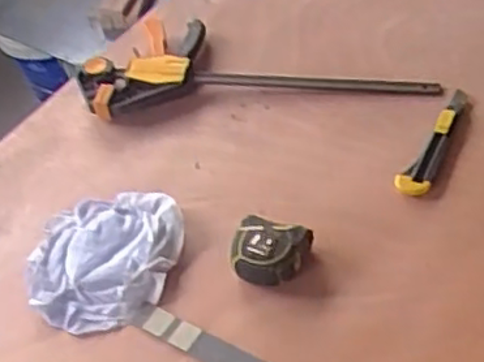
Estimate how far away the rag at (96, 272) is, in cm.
87.2
